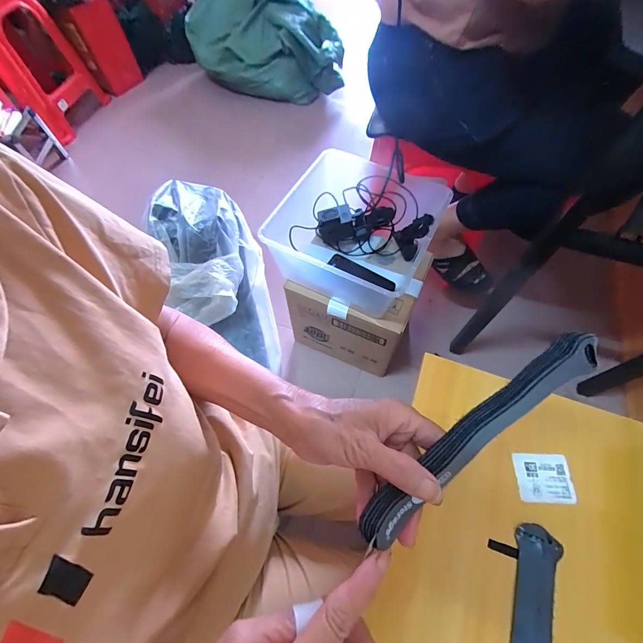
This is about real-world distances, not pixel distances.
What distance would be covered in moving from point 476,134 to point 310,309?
463 millimetres

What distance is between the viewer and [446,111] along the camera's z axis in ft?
2.054

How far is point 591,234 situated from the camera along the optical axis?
525 mm

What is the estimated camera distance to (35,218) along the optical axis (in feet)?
0.602

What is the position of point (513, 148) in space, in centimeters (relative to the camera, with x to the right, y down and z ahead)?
(33.8, -30.5, 58.7)

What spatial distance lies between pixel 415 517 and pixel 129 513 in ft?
0.592

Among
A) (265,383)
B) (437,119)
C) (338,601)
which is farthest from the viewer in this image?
(437,119)

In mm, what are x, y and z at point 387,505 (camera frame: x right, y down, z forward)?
(41, 115, 210)

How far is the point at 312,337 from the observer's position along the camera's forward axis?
0.910 m

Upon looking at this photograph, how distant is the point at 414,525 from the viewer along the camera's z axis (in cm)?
21.9

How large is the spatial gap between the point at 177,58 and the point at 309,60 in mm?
1049

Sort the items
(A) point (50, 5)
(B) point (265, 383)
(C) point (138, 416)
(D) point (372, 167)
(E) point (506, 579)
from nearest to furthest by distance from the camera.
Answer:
(C) point (138, 416) < (B) point (265, 383) < (E) point (506, 579) < (D) point (372, 167) < (A) point (50, 5)

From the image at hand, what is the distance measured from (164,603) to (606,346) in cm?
119.2

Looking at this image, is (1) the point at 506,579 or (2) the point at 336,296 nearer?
(1) the point at 506,579

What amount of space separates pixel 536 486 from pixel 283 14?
6.436 ft

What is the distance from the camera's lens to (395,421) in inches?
9.17

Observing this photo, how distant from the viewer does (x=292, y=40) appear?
1462 millimetres

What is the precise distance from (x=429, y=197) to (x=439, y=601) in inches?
25.93

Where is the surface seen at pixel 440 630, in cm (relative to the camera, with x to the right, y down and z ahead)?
(11.4, 29.4, 31.8)

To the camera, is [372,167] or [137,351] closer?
[137,351]

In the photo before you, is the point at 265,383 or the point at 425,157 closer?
the point at 265,383

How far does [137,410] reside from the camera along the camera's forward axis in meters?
0.215

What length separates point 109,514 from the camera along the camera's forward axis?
7.53 inches
